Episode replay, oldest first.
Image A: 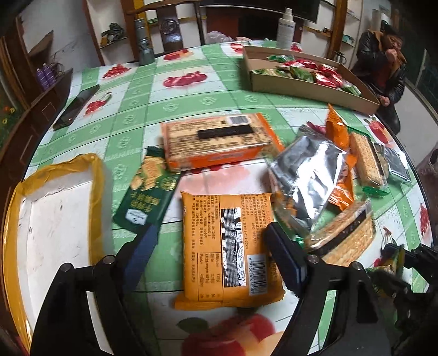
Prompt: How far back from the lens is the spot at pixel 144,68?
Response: About 36 cm.

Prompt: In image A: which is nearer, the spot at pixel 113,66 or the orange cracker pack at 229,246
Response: The orange cracker pack at 229,246 is closer to the camera.

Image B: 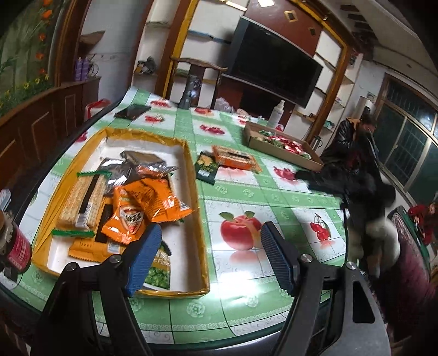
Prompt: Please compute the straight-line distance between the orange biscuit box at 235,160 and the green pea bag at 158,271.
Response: 29 cm

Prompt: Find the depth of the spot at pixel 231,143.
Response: Depth: 50 cm.

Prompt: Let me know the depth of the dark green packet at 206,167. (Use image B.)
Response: Somewhere near 35 cm.

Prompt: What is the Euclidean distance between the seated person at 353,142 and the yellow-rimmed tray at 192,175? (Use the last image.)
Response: Roughly 173 cm.

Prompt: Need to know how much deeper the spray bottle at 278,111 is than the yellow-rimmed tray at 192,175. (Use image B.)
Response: Depth difference is 41 cm.

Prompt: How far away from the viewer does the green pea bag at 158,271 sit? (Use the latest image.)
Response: That's 15 cm.

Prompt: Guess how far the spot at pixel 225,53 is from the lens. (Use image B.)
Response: About 139 cm from the camera.

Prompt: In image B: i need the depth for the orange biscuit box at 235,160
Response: Maybe 38 cm.

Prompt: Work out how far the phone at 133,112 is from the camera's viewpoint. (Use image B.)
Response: It's about 49 cm away.

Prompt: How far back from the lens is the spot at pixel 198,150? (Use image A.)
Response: It's 15 cm away.

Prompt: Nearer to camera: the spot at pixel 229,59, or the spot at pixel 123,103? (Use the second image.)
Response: The spot at pixel 123,103 is nearer.

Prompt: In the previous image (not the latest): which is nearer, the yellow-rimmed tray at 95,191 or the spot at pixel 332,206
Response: Looks like the yellow-rimmed tray at 95,191.

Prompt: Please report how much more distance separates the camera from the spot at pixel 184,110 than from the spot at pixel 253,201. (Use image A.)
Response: Looks like 10 cm.

